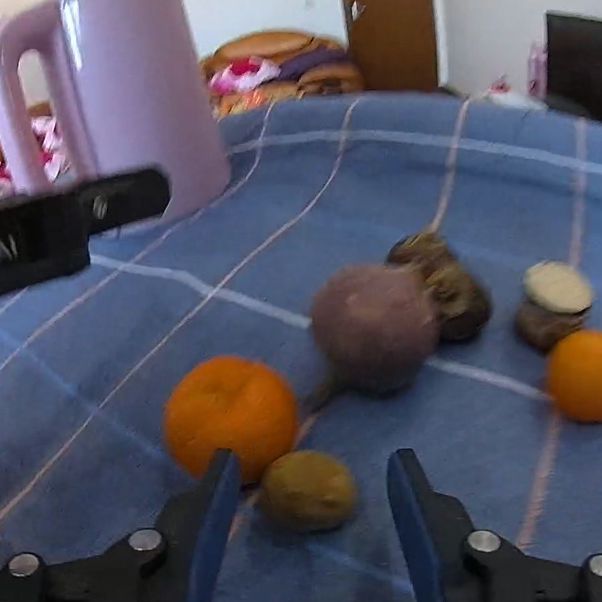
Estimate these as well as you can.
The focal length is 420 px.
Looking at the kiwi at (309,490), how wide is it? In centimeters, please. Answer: 3.0 centimeters.
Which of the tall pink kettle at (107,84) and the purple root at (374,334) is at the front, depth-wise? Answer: The purple root.
